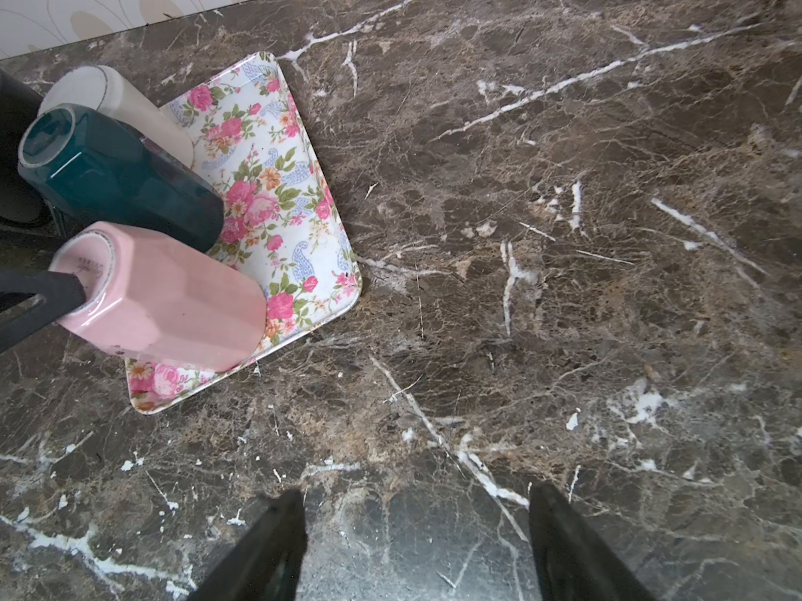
**If fog creeps into the image from the top edge, which of the teal mug at pixel (104, 175) or the pink mug at pixel (173, 311) is swallowed first? Return JSON.**
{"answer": "the teal mug"}

**Turn the image a quarter turn anticlockwise: which of the teal mug at pixel (104, 175) or the pink mug at pixel (173, 311) is then nearer the right-hand edge? Return JSON.**
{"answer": "the pink mug"}

**To retreat from the pink mug at pixel (173, 311), should a gripper at the image's centre head right or left in the picture? Return JSON.**
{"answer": "right"}

**Should a planner that only sees the right half of the picture be able to grasp the pink mug at pixel (173, 311)? Return JSON.**
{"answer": "no"}

